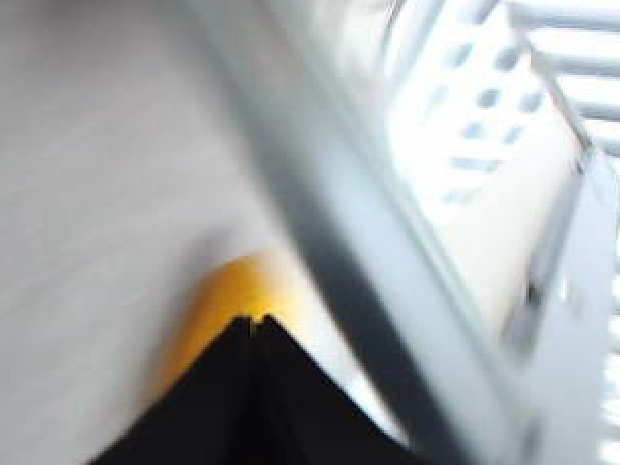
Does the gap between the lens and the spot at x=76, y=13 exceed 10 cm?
Yes.

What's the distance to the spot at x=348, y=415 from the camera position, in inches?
4.0 in.

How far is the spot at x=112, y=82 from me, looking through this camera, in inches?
9.6 in.

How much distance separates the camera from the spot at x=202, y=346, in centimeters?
31.3 cm.

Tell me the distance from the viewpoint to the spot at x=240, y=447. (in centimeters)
10.6 cm.

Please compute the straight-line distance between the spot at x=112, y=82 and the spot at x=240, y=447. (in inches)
6.3 in.

